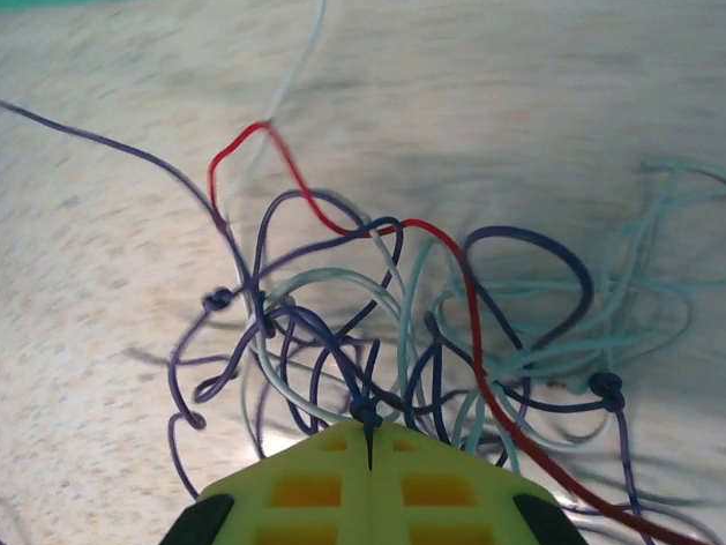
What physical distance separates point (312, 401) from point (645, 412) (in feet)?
0.31

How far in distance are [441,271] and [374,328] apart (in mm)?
27

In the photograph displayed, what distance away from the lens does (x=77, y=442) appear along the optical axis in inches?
7.28

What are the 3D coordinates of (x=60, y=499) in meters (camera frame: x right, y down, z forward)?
(-0.130, 0.097, 0.191)

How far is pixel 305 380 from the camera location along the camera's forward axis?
0.15m

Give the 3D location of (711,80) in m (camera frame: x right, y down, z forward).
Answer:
(0.081, -0.045, 0.104)

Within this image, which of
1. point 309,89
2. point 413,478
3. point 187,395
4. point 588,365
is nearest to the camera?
point 413,478

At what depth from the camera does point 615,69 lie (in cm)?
11.0

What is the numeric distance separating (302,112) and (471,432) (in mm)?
108

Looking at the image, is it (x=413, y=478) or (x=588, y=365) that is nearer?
(x=413, y=478)

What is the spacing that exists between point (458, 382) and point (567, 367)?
1.16 inches

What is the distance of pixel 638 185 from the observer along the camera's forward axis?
0.362 feet

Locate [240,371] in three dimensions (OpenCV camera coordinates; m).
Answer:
(-0.042, 0.034, 0.154)

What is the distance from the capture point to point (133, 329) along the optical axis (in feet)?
0.56

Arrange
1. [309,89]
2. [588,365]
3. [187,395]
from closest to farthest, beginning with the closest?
[588,365] → [309,89] → [187,395]

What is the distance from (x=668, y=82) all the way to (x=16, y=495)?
11.28 inches

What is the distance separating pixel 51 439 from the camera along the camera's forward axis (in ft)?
0.62

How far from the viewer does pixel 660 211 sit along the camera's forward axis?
10.9 cm

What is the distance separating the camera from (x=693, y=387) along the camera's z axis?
0.11 metres

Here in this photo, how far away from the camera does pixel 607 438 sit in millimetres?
117

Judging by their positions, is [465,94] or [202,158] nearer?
[465,94]

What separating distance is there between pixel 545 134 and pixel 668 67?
0.03m
